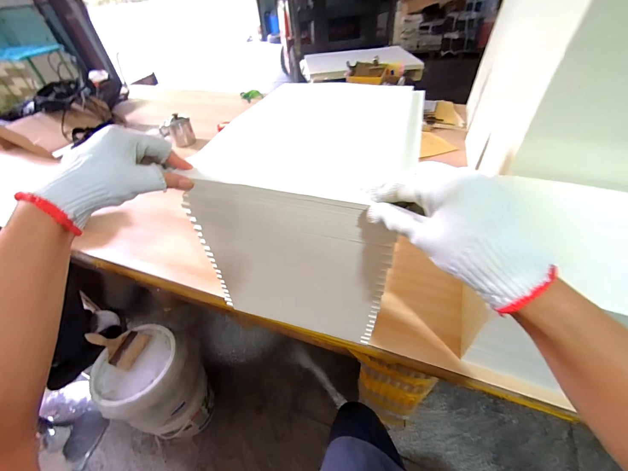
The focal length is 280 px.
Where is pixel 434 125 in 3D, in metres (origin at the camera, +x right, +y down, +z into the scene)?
(0.457, -0.420, 1.050)

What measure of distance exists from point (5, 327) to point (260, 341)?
47.59 inches

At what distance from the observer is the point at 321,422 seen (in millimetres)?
1079

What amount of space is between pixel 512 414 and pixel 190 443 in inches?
49.25

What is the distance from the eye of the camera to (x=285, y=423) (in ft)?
3.59

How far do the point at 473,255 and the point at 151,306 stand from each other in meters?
1.71

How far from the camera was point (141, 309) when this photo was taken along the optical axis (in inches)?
59.75

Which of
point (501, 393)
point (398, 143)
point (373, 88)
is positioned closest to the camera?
point (398, 143)

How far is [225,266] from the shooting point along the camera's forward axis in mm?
453

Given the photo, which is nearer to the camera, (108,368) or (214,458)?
(108,368)

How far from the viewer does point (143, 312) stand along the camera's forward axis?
59.88 inches

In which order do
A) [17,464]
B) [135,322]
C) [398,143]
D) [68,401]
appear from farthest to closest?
1. [135,322]
2. [68,401]
3. [398,143]
4. [17,464]

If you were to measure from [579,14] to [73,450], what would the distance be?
1.83 m

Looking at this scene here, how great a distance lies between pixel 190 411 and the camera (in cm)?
96.6

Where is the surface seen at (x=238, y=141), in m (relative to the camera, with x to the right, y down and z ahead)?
(-0.108, -0.135, 0.395)

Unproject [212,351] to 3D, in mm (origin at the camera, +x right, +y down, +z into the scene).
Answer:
(-491, 561, 1337)

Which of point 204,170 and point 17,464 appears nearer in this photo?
point 17,464

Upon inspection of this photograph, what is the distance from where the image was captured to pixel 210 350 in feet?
4.40

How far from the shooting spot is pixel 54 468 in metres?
1.02

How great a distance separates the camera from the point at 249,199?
0.34m

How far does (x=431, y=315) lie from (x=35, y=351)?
0.54 m

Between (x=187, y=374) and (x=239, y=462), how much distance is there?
42.1cm

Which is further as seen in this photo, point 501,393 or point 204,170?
point 501,393
